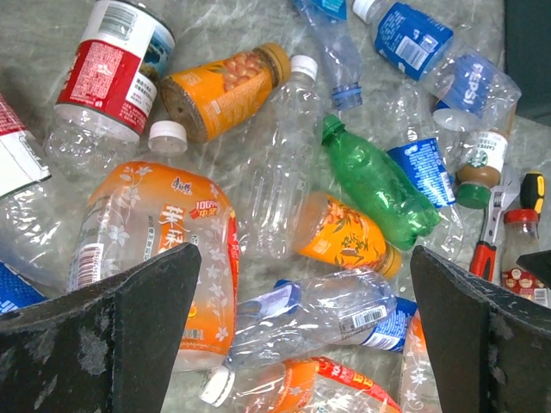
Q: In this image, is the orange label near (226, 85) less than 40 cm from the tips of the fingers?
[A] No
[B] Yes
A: [B] Yes
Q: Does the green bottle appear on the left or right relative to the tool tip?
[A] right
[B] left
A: [A] right
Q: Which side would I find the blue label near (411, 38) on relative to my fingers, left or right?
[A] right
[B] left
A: [A] right
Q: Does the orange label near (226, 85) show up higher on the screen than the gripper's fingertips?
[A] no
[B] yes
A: [B] yes
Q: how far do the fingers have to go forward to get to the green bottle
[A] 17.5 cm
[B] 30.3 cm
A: [A] 17.5 cm
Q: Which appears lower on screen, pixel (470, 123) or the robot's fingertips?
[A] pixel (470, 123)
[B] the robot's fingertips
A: [B] the robot's fingertips
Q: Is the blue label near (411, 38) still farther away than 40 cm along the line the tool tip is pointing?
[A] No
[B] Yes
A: [A] No
